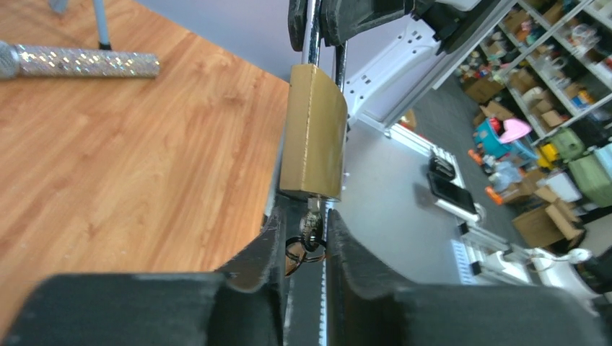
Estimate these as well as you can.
Need depth of the point at (195, 72) from the camera. Roughly is fine.

~63 cm

From the camera, how far is the point at (266, 134)? Roughly is fine.

~63 cm

hey which is further back, the point at (42, 223) or the point at (219, 110)

the point at (219, 110)

Please tell me the depth of the point at (367, 45) as seen from the camera. Roughly is fine.

~74 cm

How far off is the point at (387, 60) from whoever took this picture? Roughly is fine.

~50 cm

does the camera sit more than 200 cm from the point at (592, 127)
Reply YES or NO.

YES

